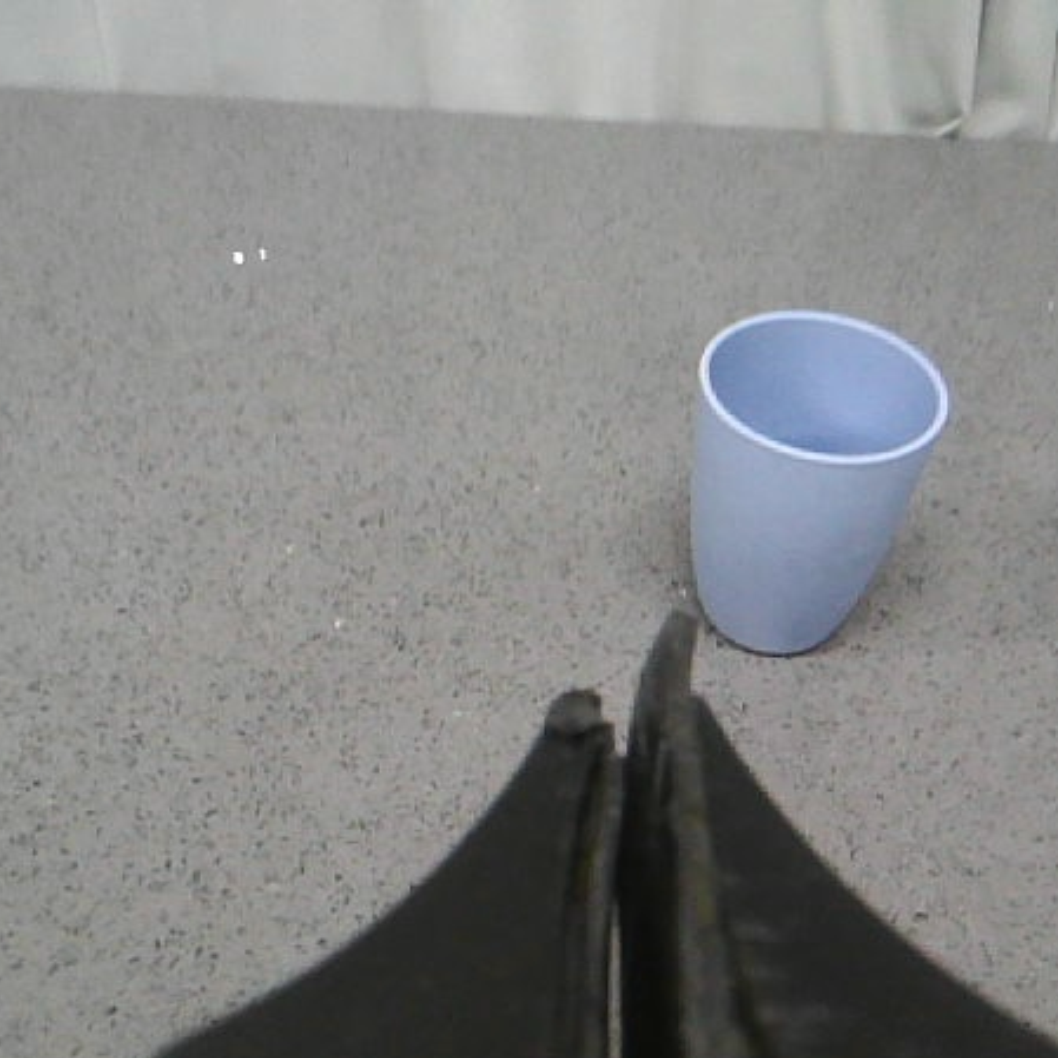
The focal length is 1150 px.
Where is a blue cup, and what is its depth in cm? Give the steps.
Position in the image: (821, 411)
Opposite edges: (719, 631), (853, 319)
Size in the image = √((853 − 719)² + (631 − 319)²) = 340 px
Real size ≈ 11.8 cm
Distance from the camera = focal length × real size ÷ size in the image = 1150 × 11.8 ÷ 340 = 39.9 cm
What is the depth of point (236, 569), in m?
0.43
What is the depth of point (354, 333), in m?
0.54
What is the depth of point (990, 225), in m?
0.67
